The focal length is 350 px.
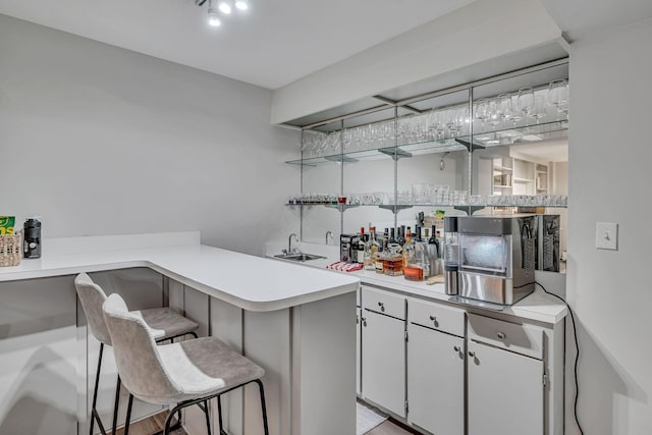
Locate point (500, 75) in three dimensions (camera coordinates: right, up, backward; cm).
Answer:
(109, 88, -217)

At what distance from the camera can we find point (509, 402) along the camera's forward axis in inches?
65.4

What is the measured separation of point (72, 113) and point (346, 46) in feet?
6.38

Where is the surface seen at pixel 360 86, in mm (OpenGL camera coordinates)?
(255, 984, -2605)

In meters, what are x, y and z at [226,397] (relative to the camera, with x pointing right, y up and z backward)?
(-0.49, -0.89, -1.71)

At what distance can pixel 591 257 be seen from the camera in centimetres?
162

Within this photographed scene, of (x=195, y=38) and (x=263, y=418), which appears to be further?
(x=195, y=38)

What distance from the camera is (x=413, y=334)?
2018 millimetres

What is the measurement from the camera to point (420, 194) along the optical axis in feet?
8.37

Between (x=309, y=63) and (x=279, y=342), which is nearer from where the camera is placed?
(x=279, y=342)

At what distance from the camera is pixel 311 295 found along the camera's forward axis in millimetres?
1242

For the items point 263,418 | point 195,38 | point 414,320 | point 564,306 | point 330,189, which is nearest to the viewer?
point 263,418

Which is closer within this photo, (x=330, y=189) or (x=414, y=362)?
(x=414, y=362)

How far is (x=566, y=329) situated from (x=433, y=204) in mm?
1090

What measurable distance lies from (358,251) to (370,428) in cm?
121

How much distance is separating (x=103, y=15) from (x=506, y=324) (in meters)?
2.86

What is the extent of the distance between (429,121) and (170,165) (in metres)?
2.05

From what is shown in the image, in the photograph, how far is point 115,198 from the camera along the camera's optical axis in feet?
8.36

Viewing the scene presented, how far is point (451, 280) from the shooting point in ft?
6.07

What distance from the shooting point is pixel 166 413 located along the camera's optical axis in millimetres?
2371

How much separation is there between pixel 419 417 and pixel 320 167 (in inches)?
93.0

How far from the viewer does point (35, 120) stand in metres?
2.22

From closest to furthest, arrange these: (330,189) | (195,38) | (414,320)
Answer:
(414,320), (195,38), (330,189)
